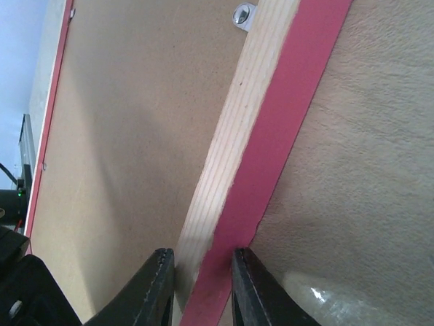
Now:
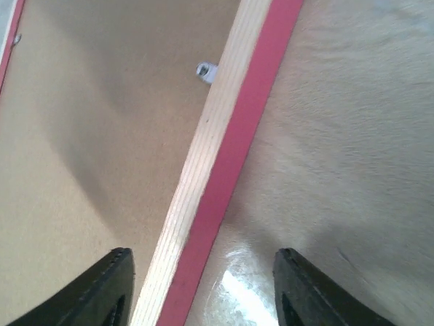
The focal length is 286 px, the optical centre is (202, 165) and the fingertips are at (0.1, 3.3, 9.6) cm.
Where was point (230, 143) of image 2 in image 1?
[272, 112]
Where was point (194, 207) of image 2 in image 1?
[221, 200]
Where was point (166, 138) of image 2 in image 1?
[196, 109]
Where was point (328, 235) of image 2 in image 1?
[414, 237]
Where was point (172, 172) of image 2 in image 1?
[202, 152]
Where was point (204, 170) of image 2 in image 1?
[234, 151]
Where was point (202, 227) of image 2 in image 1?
[232, 225]
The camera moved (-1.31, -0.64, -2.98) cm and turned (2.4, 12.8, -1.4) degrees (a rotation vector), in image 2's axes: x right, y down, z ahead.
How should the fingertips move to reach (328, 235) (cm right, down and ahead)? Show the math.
Match in image 1: (414, 237)
Lens distortion: small
Without the rotation = (414, 237) rotated by (-2.4, -12.8, 1.4) degrees = (328, 244)
Parallax in y = 244 − 235 = 9 px, too small to triangulate
Depth by eye ≈ 9.5 cm
Right of the camera = (x − centre x) × depth ÷ focal length = (328 − 202) × 9.5 ÷ 286 = 4.2 cm
Down from the camera = (y − centre y) × depth ÷ focal length = (235 − 165) × 9.5 ÷ 286 = 2.3 cm
Offset = (right, down, depth) − fingertips = (4.2, 2.3, 9.5) − (0.1, 3.3, 9.6) = (4.1, -1.0, -0.1) cm
Between the fingers? maybe
